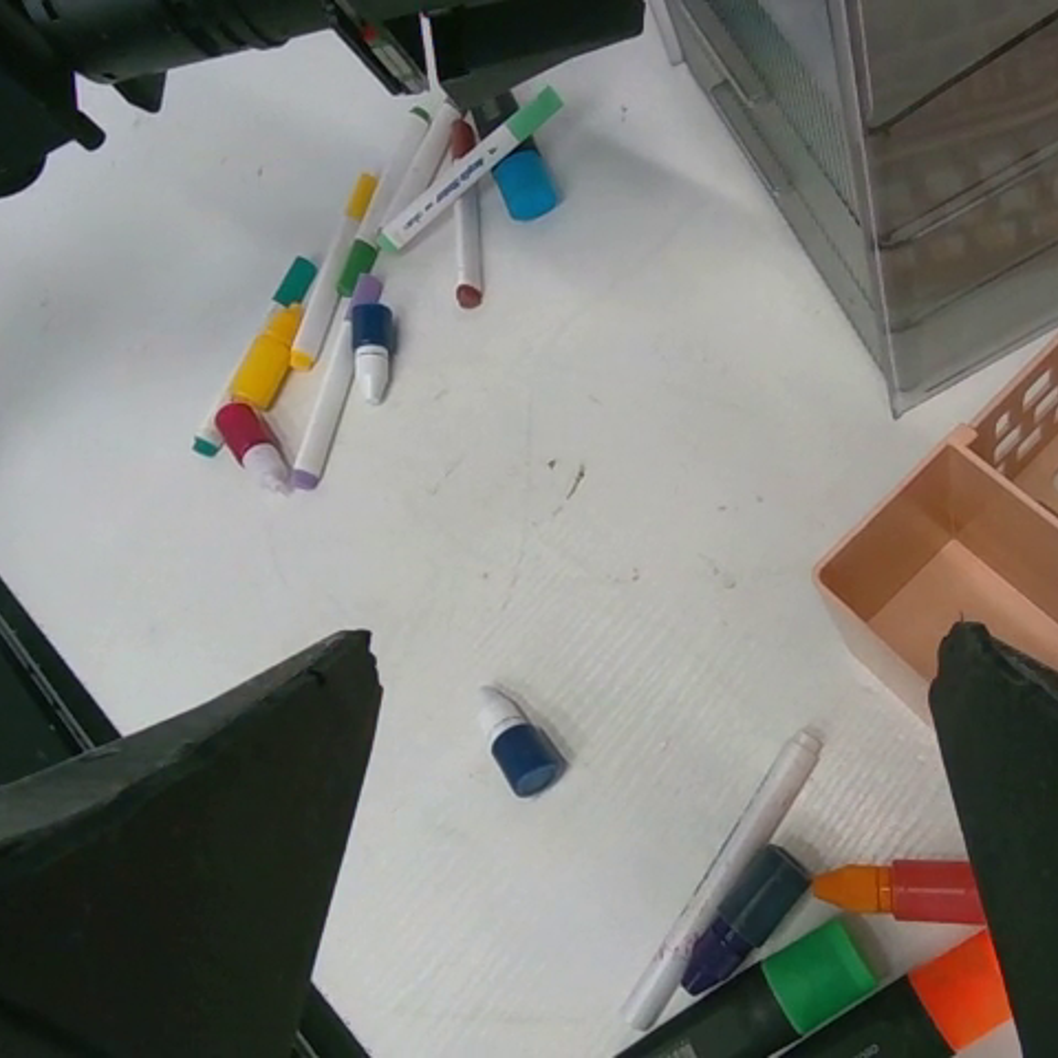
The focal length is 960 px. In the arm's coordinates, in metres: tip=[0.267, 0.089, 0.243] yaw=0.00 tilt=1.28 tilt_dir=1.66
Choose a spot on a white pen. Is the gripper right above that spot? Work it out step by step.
White pen: at (768, 805)
Going straight down, the gripper lands at: (839, 807)
Error right in the image ≈ -0.026 m
Error up in the image ≈ 0.001 m
Image right, in the arm's axes = (cos(yaw), sin(yaw)) = (cos(0.00), sin(0.00)) = (1.000, 0.000)
Image up, in the arm's axes = (-sin(yaw), cos(yaw)) = (0.000, 1.000)
Move = error right * image right + error up * image up = -0.026 * (1.000, 0.000) + 0.001 * (0.000, 1.000) = (-0.026, 0.001) m
Goal = tip + move = (0.267, 0.089) + (-0.026, 0.001) = (0.241, 0.090) m
Length of the move = sqrt((-0.026)^2 + 0.001^2) = 0.026 m
Lined up (within 0.02 m)? 0.026 >= 0.02, so no
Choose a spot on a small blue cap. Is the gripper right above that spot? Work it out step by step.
Small blue cap: at (521, 175)
Going straight down, the gripper lands at: (839, 807)
Error right in the image ≈ -0.138 m
Error up in the image ≈ 0.319 m
Image right, in the arm's axes = (cos(yaw), sin(yaw)) = (cos(0.00), sin(0.00)) = (1.000, 0.000)
Image up, in the arm's axes = (-sin(yaw), cos(yaw)) = (0.000, 1.000)
Move = error right * image right + error up * image up = -0.138 * (1.000, 0.000) + 0.319 * (0.000, 1.000) = (-0.138, 0.319) m
Goal = tip + move = (0.267, 0.089) + (-0.138, 0.319) = (0.129, 0.408) m
Length of the move = sqrt((-0.138)^2 + 0.319^2) = 0.348 m
Lined up (within 0.02 m)? 0.348 >= 0.02, so no
